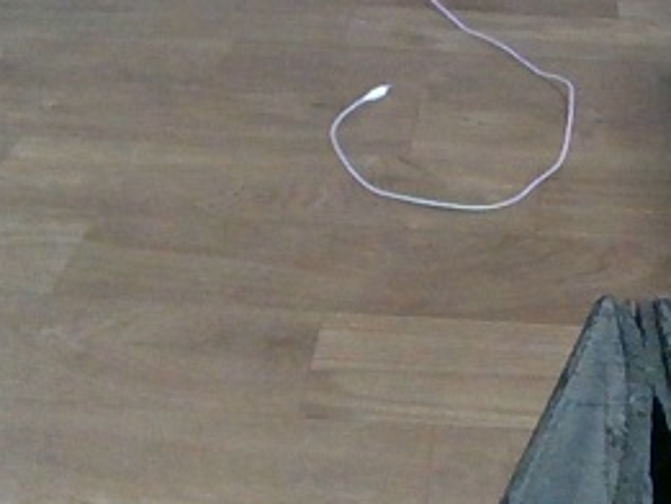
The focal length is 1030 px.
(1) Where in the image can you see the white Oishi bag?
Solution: Can't see any white Oishi bag
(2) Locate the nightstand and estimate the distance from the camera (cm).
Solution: Nightstand not visible
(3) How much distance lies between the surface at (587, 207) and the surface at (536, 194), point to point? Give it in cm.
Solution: Around 5.4 centimeters
